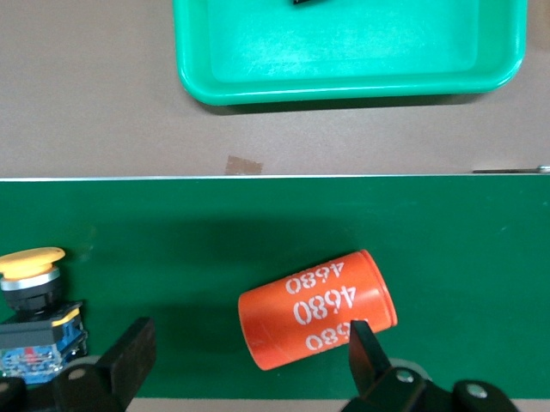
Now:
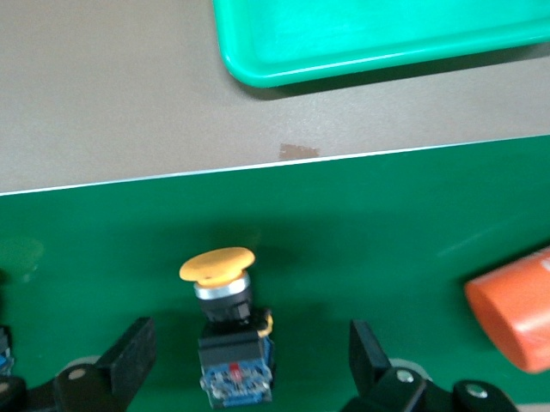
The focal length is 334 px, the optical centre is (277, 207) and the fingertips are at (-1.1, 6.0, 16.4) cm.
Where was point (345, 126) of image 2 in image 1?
[287, 145]
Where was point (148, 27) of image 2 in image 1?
[115, 35]
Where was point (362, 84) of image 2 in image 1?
[305, 110]
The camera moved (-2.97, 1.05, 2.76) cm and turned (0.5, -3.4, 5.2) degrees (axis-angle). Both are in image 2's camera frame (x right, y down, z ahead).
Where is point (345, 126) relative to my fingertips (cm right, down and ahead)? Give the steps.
Match in image 1: (287, 145)
Lens distortion: small
With the camera's turn undone = (287, 145) rotated by (-0.5, 3.4, -5.2) degrees = (301, 146)
Disparity in x = 301 - 345 = -44 px
Pixels from centre = 301 - 277 = 24 px
Depth = (focal length * move right - pixels from centre * move ahead) / disparity = (334 * (-2.97) - 24 * 2.76) / (-44) = (-991.98 - 66.24) / (-44) = -1058.22 / (-44) = 24.1 cm
Right of the camera = (x - centre x) * depth / focal length = (345 - 277) * 24.1 / 334 = 4.9 cm
Down from the camera = (y - centre y) * depth / focal length = (126 - 207) * 24.1 / 334 = -5.8 cm
Offset = (right, down, depth) - fingertips = (4.9, -5.8, 24.1) - (-1.1, 6.0, 16.4) = (6.0, -11.8, 7.7) cm
Between the fingers? no
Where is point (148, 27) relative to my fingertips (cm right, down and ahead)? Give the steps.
Match in image 1: (115, 35)
Lens distortion: small
With the camera's turn undone = (115, 35) rotated by (-0.5, 3.4, -5.2) degrees = (125, 57)
Disparity in y = 57 - 27 = 30 px
Pixels from centre = 57 - 207 = -150 px
Depth = (focal length * move down - pixels from centre * move ahead) / disparity = (334 * 1.05 - (-150) * 2.76) / 30 = (350.7 - (-414)) / 30 = 764.7 / 30 = 25.5 cm
Right of the camera: about -10.0 cm
Down from the camera: about -14.0 cm
Offset = (right, down, depth) - fingertips = (-10.0, -14.0, 25.5) - (-1.1, 6.0, 16.4) = (-8.9, -20.0, 9.1) cm
Between the fingers? no
